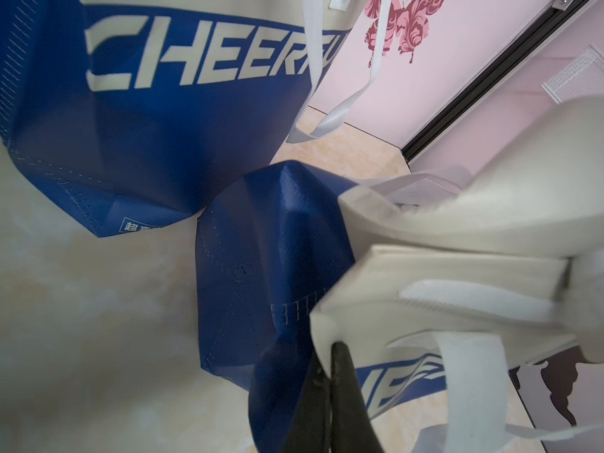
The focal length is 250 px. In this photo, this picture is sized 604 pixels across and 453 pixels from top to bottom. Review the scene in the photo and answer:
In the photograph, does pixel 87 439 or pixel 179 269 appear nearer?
pixel 87 439

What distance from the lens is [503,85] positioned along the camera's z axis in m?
0.522

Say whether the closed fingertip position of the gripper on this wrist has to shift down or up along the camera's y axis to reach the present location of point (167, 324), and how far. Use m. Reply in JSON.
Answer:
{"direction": "down", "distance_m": 0.022}

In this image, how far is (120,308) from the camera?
197mm

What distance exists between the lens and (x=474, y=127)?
0.568 m

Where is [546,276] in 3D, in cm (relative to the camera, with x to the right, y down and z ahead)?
(6.4, 1.2, 6.0)

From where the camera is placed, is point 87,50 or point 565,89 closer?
point 87,50

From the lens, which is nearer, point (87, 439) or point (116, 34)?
point (116, 34)

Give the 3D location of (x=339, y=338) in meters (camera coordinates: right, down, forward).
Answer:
(0.012, 0.034, 0.082)

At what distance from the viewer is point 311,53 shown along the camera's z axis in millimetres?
122

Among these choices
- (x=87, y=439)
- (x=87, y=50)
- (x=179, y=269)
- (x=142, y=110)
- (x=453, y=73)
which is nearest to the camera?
(x=87, y=50)

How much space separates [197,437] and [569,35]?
31.53 inches

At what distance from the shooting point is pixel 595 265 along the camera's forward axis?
5.3 cm

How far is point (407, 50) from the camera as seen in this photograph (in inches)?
18.63

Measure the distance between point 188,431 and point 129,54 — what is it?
0.208 metres

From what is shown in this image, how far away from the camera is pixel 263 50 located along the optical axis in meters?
0.147

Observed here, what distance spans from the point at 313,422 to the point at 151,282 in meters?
0.193

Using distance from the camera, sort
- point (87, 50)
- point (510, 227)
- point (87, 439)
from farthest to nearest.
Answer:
point (87, 439), point (87, 50), point (510, 227)

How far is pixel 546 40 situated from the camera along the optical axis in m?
0.458

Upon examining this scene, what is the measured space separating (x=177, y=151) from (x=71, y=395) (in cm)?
14.8

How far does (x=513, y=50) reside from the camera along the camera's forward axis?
0.487 m

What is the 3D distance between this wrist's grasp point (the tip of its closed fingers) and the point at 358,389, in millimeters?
26

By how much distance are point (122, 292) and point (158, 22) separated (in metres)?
0.174

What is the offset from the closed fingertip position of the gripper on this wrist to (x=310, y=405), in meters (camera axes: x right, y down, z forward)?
(-0.007, -0.004, -0.029)

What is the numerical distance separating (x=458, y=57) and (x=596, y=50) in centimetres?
22.1

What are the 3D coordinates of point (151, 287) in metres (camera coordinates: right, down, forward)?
(-0.116, 0.044, 0.212)

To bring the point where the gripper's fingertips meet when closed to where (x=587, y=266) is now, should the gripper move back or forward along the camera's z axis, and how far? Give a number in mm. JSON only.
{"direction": "back", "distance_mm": 42}
